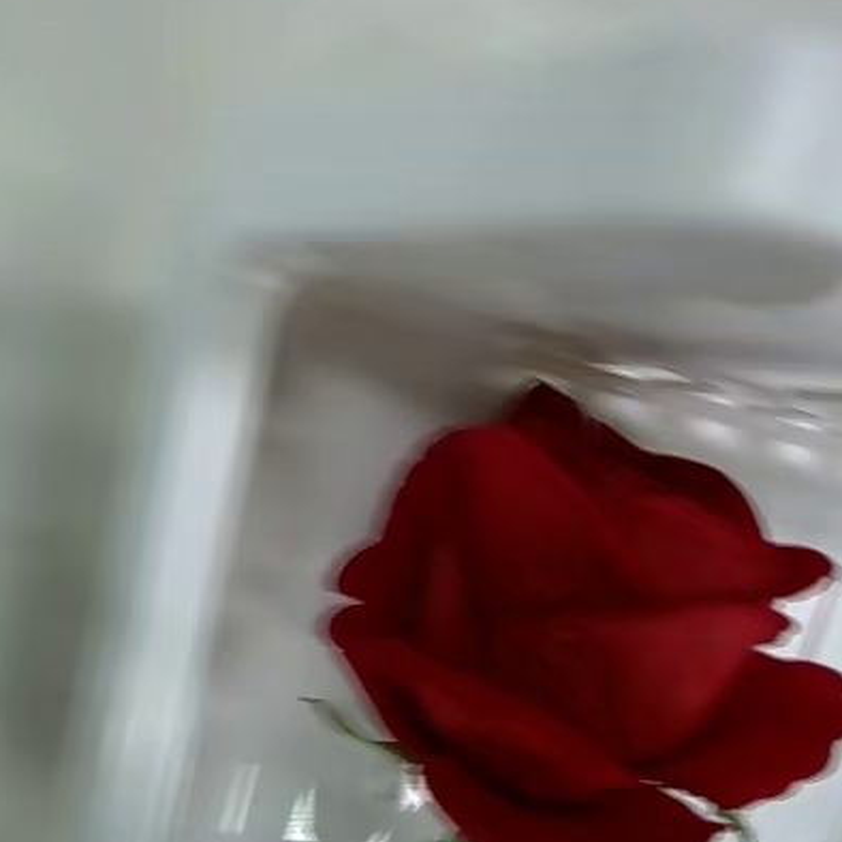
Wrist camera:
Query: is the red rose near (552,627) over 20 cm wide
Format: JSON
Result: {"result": false}
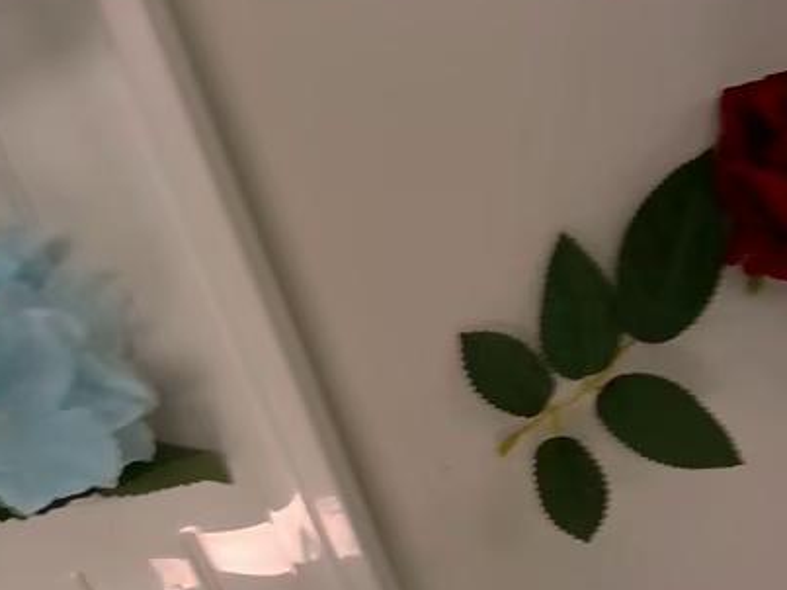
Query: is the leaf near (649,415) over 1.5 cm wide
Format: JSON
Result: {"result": true}
